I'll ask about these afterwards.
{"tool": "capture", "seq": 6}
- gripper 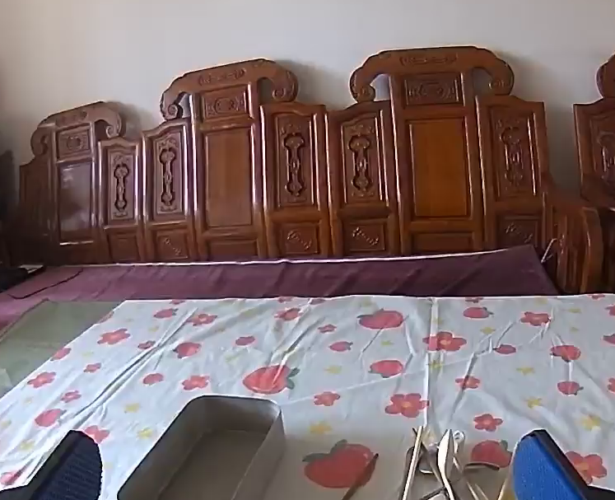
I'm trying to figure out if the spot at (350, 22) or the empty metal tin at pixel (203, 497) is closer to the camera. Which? Should be the empty metal tin at pixel (203, 497).
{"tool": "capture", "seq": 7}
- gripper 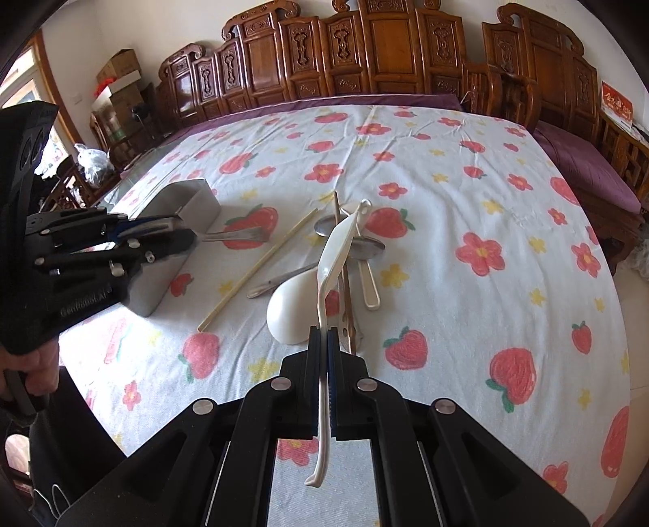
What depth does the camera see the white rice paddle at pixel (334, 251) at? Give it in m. It's roughly 0.15 m from the lens.
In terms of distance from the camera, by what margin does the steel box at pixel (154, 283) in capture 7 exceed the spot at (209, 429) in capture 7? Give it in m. I'd say 0.19 m.
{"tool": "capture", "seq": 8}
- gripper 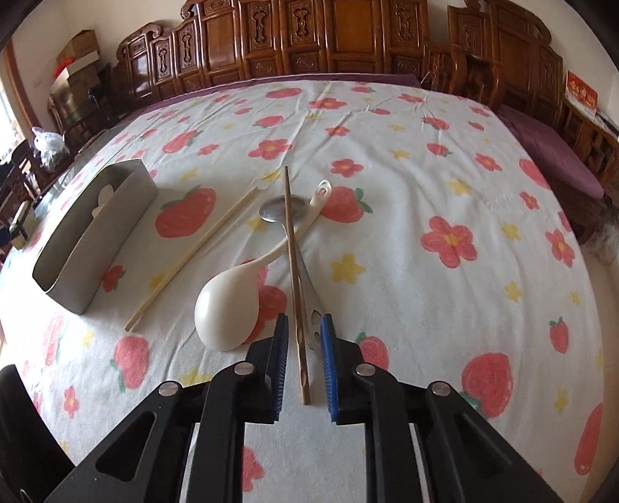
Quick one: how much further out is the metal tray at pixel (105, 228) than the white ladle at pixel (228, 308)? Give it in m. The metal tray at pixel (105, 228) is 0.05 m farther back.
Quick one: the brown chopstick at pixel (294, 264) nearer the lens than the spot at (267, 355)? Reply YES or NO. NO
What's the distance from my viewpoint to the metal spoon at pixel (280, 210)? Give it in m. 0.23 m from the camera.
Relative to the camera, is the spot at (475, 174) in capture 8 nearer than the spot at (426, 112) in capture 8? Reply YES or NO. YES
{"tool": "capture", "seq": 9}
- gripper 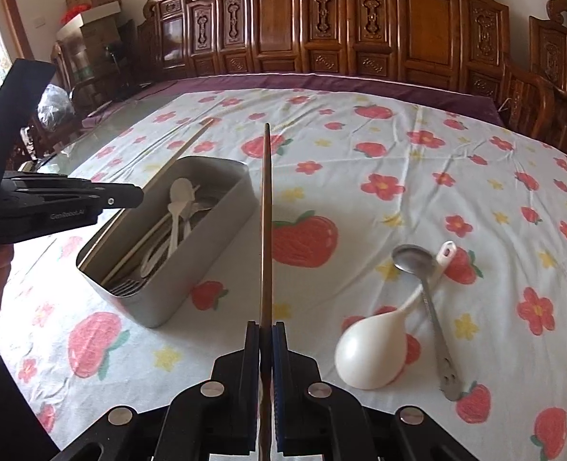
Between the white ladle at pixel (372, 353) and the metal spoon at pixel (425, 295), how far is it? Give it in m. Close to 0.08 m.
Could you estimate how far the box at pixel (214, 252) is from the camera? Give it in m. It's 0.30 m away.
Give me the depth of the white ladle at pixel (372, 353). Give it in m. Roughly 0.20 m.
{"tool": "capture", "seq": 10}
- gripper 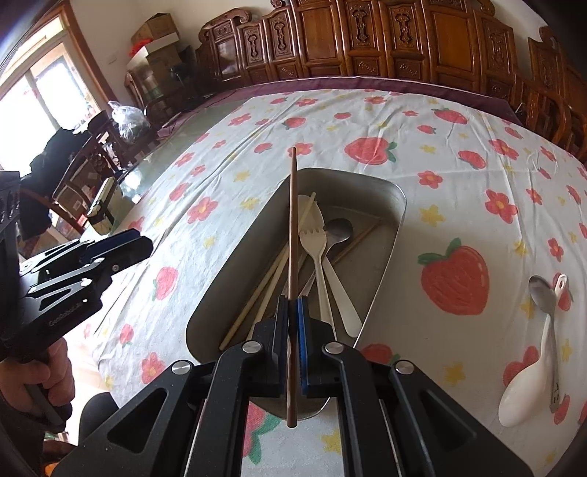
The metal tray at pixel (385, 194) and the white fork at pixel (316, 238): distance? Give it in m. My estimate is 0.08 m.
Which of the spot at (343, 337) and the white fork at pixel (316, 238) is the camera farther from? The white fork at pixel (316, 238), it's more distant.
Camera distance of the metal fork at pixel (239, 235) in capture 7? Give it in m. Around 0.29 m.
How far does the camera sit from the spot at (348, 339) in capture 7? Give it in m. 0.19 m from the camera.
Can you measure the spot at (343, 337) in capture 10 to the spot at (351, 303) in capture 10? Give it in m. Roughly 0.03 m in a straight line.
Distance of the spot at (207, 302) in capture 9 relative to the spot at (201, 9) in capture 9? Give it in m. About 1.71 m.
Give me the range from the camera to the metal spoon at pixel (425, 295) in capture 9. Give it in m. Its depth is about 0.24 m.
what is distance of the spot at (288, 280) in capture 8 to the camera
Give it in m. The camera is 0.19 m from the spot at (288, 280) in capture 8.
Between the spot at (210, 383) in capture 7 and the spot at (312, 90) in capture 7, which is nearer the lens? The closer one is the spot at (210, 383) in capture 7.
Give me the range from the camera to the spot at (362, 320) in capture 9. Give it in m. Approximately 0.22 m.
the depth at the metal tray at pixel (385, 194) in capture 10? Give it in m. It's about 0.20 m away.
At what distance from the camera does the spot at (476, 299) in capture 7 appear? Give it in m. About 0.19 m from the camera.
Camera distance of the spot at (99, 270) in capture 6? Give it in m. 1.79 m from the camera.
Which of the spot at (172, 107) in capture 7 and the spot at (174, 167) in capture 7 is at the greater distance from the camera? The spot at (172, 107) in capture 7 lies farther out.
